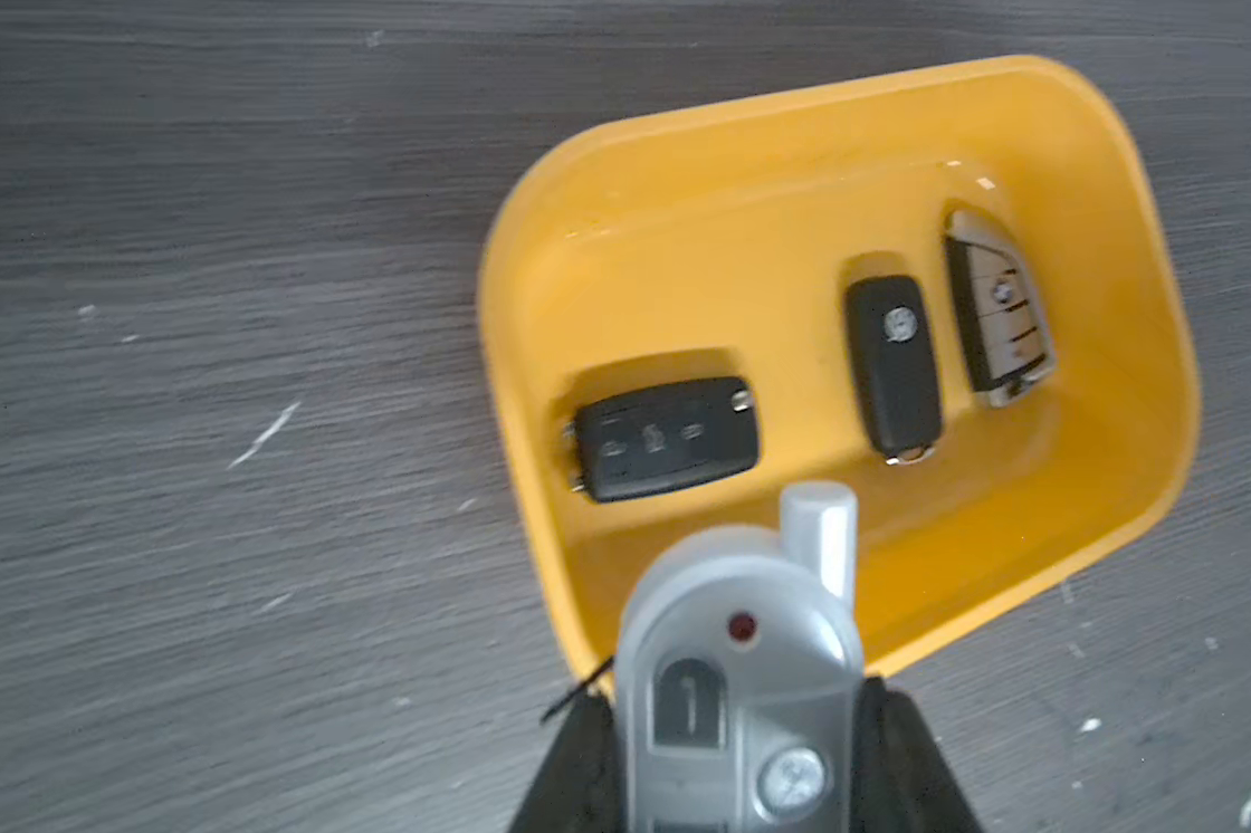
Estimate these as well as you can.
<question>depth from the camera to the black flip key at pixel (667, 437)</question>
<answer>24.6 cm</answer>
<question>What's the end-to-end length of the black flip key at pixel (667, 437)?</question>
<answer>6.1 cm</answer>
